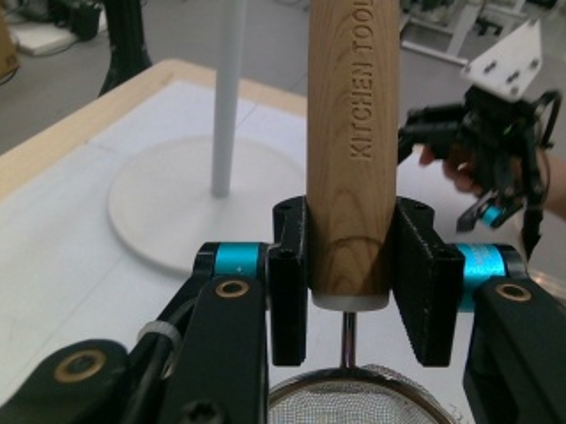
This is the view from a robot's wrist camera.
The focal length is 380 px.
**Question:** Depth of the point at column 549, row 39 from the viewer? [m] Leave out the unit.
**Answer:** 3.711

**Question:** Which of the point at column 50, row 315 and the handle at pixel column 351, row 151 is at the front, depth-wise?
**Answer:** handle at pixel column 351, row 151

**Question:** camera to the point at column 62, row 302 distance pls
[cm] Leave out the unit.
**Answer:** 30.2

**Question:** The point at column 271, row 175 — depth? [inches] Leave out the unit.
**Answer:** 16.9

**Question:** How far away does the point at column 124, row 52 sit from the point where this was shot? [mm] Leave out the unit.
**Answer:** 1243

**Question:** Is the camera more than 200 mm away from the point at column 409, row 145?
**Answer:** yes

